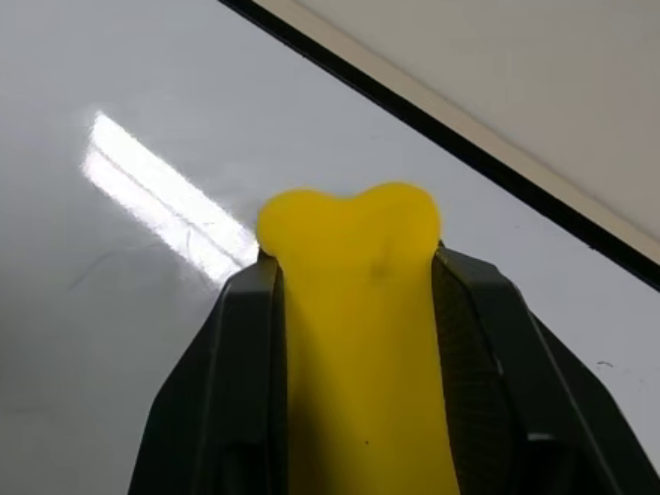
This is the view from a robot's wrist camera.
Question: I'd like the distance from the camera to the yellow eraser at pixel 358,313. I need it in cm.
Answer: 9.6 cm

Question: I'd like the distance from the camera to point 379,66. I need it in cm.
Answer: 13.4 cm

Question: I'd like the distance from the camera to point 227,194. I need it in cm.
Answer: 12.5 cm

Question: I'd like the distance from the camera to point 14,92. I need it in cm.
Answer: 12.9 cm

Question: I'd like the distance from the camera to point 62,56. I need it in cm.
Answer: 13.1 cm

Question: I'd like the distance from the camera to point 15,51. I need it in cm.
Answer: 13.1 cm

